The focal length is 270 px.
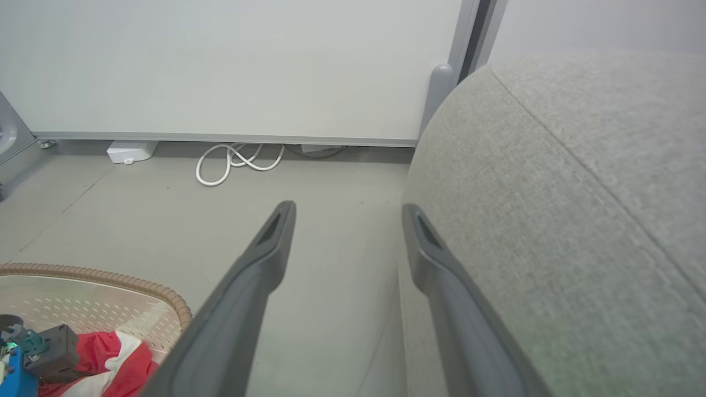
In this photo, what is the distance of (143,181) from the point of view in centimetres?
59.9

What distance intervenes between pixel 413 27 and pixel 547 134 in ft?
1.36

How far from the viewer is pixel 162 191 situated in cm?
57.6

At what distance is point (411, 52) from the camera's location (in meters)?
0.48

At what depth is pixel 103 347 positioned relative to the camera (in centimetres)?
28.3

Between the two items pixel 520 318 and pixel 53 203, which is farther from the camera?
pixel 53 203

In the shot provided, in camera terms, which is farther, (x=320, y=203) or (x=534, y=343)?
(x=320, y=203)

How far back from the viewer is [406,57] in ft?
1.60

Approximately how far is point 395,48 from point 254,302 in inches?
20.18

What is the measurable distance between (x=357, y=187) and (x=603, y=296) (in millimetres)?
526

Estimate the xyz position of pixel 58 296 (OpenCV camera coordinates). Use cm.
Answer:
(-31.9, 11.0, 27.7)

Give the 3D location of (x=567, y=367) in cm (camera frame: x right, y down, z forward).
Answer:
(6.8, 5.3, 8.0)

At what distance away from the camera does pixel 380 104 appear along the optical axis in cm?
54.9

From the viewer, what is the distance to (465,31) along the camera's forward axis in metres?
0.46

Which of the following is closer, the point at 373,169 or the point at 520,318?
the point at 520,318

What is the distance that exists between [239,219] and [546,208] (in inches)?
20.12

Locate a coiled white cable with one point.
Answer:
(237, 162)

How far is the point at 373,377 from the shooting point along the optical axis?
0.34m

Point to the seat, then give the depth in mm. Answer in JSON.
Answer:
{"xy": [551, 220], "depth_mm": 105}
